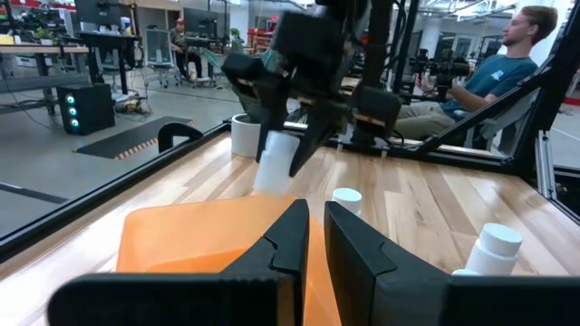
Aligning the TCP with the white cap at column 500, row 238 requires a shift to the right.
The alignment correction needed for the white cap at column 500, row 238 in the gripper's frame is 7.9 inches right and 4.5 inches down.
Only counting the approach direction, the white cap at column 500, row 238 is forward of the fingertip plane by 6.2 inches.
